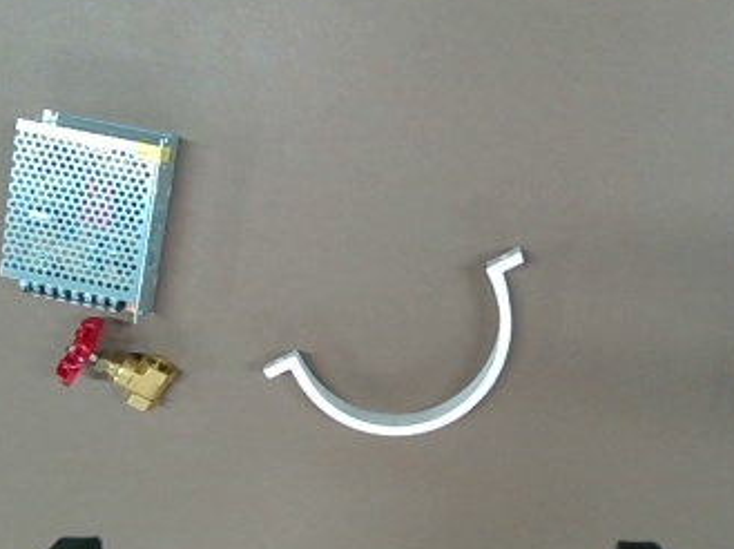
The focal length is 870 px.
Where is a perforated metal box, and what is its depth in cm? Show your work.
Pixel: (90, 184)
Edges: (71, 303), (99, 122)
Size in the image = sqrt((99 - 71)^2 + (303 - 122)^2) = 183 px
Actual size ≈ 12.6 cm
Depth = focal length * actual size / size in the image = 870 * 12.6 / 183 = 59.9 cm
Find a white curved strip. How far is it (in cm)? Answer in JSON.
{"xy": [393, 425], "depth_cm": 61.7}
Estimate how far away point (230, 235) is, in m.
0.615
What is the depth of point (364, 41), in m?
0.589
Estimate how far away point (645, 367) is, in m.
0.622
